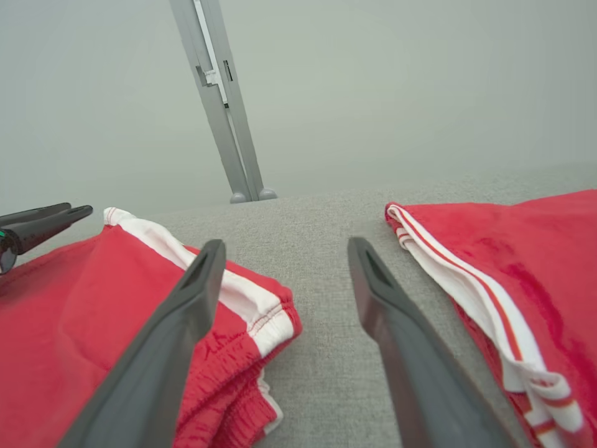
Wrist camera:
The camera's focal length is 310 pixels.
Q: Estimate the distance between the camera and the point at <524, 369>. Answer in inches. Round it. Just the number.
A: 5
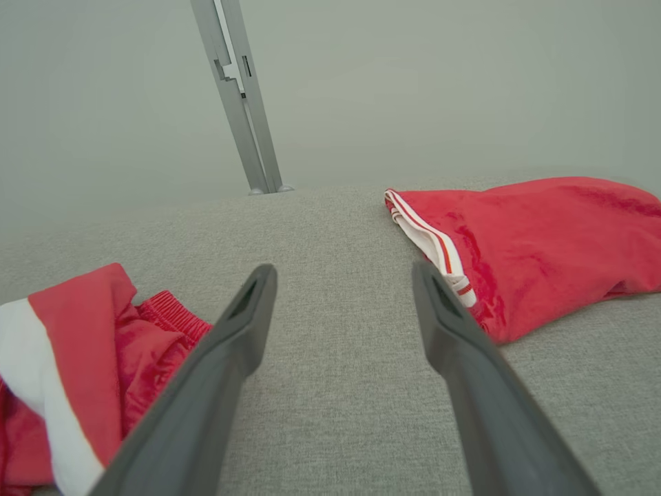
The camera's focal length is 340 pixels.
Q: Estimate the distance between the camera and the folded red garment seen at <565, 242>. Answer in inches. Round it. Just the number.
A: 10
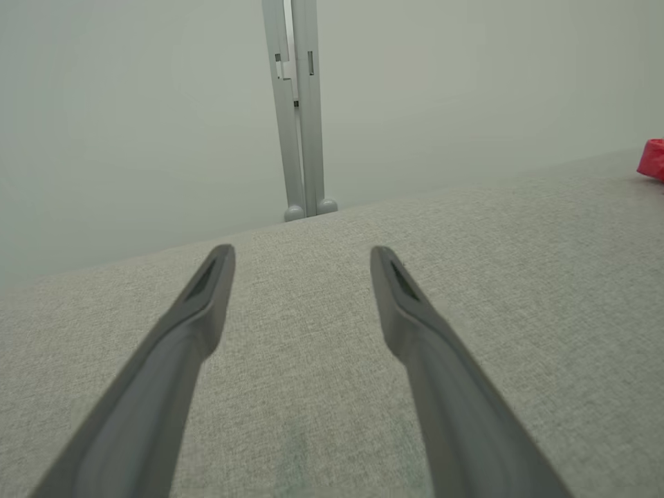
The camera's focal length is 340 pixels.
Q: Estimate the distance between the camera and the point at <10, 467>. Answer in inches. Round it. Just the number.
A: 5
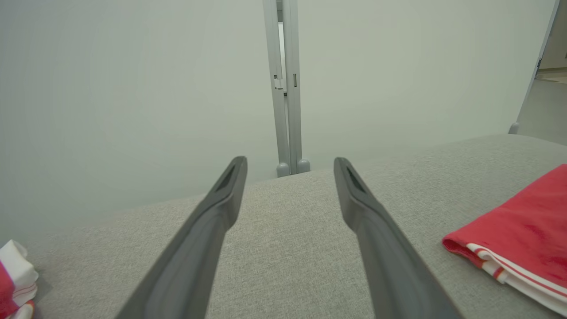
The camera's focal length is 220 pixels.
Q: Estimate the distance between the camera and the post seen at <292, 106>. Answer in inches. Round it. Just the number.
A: 24
